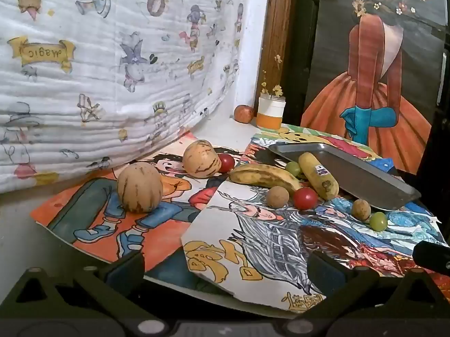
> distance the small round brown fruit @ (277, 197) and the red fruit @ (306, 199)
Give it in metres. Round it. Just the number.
0.04
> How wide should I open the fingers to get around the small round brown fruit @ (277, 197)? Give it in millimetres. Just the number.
27
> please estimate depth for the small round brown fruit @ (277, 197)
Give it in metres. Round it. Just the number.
0.30
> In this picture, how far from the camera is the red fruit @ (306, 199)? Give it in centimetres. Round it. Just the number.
30
